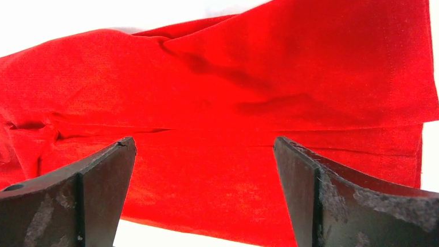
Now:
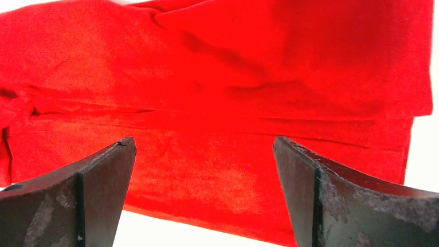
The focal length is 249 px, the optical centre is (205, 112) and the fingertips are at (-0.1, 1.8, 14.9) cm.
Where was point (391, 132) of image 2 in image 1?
[401, 138]
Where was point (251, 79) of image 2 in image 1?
[257, 96]
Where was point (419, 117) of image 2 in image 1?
[429, 123]
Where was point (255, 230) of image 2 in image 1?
[275, 240]
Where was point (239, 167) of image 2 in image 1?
[255, 179]
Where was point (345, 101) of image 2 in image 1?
[352, 110]
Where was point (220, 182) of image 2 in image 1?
[237, 194]
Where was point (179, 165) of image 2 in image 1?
[196, 179]
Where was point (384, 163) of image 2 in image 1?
[397, 169]
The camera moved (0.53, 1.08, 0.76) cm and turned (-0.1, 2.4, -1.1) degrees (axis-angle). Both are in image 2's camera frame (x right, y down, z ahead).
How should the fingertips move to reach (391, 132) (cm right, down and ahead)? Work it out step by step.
Match in image 1: (401, 138)
Lens distortion: small
With the camera's turn undone = (401, 138) rotated by (0.1, -2.4, 1.1) degrees = (384, 140)
Disparity in y = 140 − 132 = 8 px, too small to triangulate
Depth ≈ 16.5 cm
Right of the camera ≈ 12.5 cm
Down from the camera ≈ 1.3 cm
From the fingertips = (right, down, depth) − fingertips = (12.5, 1.3, 16.5) − (-0.1, 1.8, 14.9) = (12.6, -0.5, 1.6) cm
Between the fingers? no
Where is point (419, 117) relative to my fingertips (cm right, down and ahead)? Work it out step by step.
Match in image 1: (429, 123)
Lens distortion: small
With the camera's turn undone = (429, 123) rotated by (0.1, -2.4, 1.1) degrees = (411, 126)
Disparity in y = 126 − 117 = 9 px, too small to triangulate
Depth ≈ 15.9 cm
Right of the camera ≈ 13.9 cm
Down from the camera ≈ 0.3 cm
From the fingertips = (right, down, depth) − fingertips = (13.9, 0.3, 15.9) − (-0.1, 1.8, 14.9) = (14.0, -1.5, 1.0) cm
Between the fingers? no
